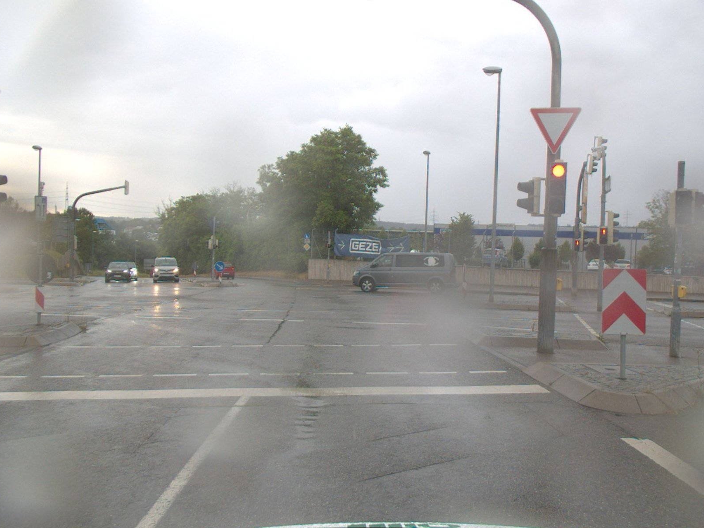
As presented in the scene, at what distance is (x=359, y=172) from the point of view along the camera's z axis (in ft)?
186

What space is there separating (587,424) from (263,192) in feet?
214

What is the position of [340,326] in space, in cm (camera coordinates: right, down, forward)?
(-25, 135, 1601)

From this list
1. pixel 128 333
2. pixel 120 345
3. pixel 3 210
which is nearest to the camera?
pixel 3 210

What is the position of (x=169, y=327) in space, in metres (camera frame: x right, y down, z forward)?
(-4.21, 1.39, 16.46)

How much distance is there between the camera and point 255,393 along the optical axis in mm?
7987

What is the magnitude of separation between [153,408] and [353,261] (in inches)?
1671

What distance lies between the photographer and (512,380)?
8723mm

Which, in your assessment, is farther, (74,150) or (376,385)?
(74,150)

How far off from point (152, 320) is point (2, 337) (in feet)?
20.2

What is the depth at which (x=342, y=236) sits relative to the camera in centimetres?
5065

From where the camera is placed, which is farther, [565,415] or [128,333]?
[128,333]

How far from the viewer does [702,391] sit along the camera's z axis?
316 inches

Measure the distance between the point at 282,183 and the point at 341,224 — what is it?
36.4 feet

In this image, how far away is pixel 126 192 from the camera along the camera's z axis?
47.7 m

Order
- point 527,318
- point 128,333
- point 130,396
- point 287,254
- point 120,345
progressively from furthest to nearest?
point 287,254 > point 128,333 > point 120,345 > point 527,318 > point 130,396

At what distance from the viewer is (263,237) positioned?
76747 mm

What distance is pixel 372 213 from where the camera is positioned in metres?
55.8

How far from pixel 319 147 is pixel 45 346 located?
41.9 metres

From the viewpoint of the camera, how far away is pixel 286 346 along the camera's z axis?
40.8ft

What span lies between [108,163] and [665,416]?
9.41m

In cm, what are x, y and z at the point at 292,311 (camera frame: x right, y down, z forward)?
(-177, 135, 2126)

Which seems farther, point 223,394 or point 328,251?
point 328,251
